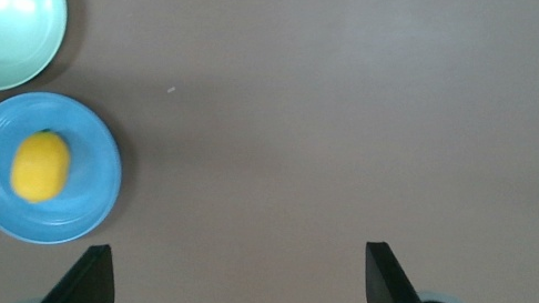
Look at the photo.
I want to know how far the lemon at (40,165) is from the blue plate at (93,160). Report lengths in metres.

It comes to 0.066 metres.

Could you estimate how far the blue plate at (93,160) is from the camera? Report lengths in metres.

It's about 0.566 metres away.

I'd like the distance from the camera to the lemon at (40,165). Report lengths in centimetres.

I'd estimate 52.0 centimetres.

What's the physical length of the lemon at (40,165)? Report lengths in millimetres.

89 millimetres end to end.

